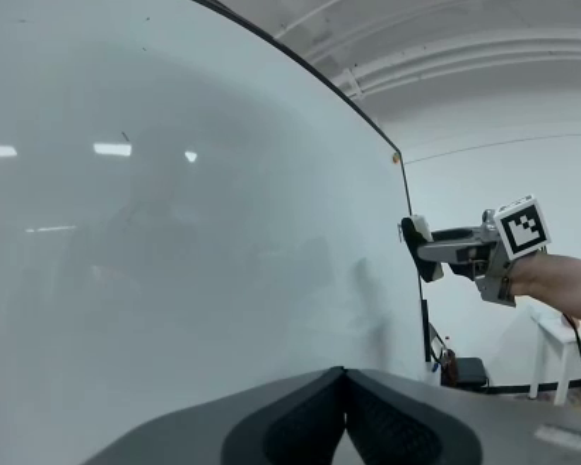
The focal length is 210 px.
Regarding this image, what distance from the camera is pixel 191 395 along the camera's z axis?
0.15 metres

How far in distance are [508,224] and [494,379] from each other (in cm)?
200.0

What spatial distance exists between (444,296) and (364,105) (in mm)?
2140

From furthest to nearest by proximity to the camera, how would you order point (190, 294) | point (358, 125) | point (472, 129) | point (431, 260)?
point (472, 129) → point (358, 125) → point (431, 260) → point (190, 294)

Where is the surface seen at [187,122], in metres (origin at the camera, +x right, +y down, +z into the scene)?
(-0.109, -0.115, 0.212)

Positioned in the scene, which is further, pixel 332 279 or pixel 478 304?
pixel 478 304

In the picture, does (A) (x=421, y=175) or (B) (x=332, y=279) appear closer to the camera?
(B) (x=332, y=279)

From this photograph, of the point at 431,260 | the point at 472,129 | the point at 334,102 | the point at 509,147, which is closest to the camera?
the point at 431,260

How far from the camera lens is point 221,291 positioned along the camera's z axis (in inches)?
7.97

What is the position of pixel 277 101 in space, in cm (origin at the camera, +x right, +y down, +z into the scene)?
(-2.6, -20.3, 31.6)

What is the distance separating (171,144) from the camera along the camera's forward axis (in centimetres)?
19.8

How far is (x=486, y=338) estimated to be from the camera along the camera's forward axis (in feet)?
3.70

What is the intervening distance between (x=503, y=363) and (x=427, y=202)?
5.156 feet

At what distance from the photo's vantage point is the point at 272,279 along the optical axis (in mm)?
246

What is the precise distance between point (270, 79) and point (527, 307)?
211.3cm

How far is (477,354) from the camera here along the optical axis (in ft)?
3.77

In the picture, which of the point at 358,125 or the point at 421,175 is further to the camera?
the point at 421,175

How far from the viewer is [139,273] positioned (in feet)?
0.52

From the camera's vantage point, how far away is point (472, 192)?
1379mm

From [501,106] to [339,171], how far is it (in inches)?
85.73

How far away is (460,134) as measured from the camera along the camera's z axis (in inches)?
58.21

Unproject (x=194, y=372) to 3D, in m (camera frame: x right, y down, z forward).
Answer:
(-0.091, 0.119, 0.163)

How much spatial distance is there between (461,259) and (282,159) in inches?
11.52
